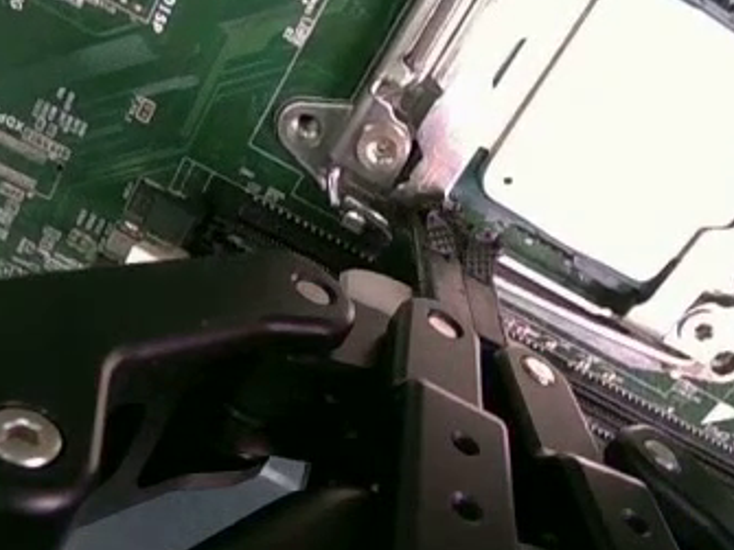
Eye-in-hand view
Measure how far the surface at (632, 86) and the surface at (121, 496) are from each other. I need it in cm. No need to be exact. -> ~10 cm
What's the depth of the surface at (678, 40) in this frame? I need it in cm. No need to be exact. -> ~14 cm
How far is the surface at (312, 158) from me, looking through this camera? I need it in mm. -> ~152 mm
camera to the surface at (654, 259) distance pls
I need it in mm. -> ~153 mm
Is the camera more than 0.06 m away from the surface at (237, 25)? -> Yes
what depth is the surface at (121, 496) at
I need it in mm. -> ~97 mm
